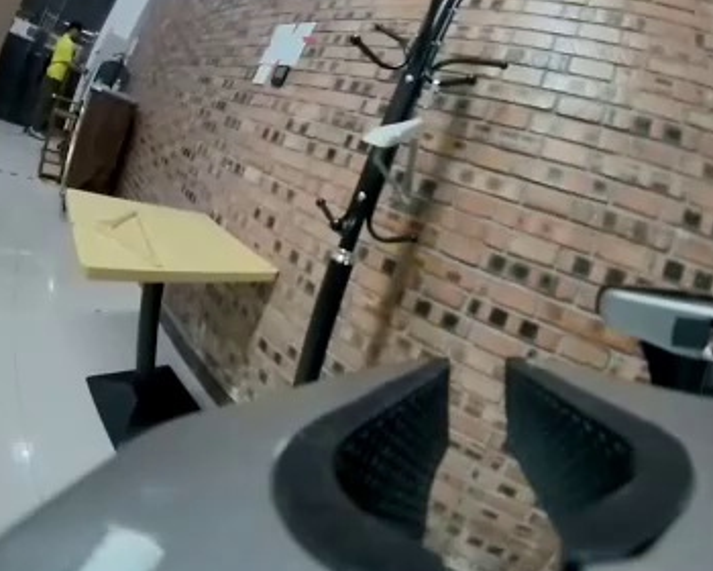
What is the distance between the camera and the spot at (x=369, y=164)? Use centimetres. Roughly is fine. I'd say 54 centimetres.
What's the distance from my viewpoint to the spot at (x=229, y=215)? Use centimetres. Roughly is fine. I'd say 132 centimetres.
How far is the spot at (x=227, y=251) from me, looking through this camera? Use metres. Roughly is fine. Maybe 1.11 metres.
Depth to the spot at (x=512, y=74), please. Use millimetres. That's 581 millimetres.
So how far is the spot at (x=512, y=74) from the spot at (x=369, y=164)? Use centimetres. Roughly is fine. My estimate is 47 centimetres.
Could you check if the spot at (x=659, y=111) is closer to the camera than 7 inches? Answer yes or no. No.
